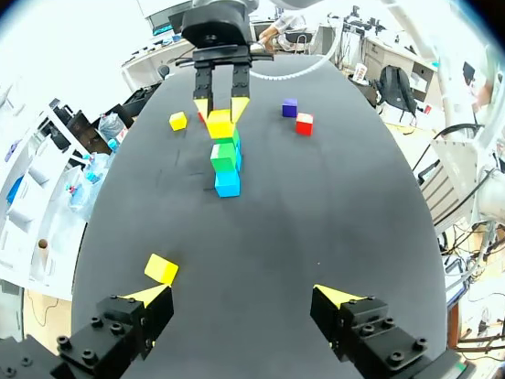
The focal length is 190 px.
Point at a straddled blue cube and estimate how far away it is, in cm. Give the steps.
Position in the image: (227, 183)
Edges: (226, 172), (229, 196)
Size in pixels = √((229 - 226)² + (196 - 172)²) = 24 px
Real size ≈ 3.5 cm
Depth = focal length · real size / size in pixels = 190 · 3.5 / 24 = 27.7 cm
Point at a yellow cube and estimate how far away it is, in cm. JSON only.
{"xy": [162, 270], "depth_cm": 22.4}
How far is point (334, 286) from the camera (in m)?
0.208
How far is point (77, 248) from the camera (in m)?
1.073
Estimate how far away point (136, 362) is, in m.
0.195
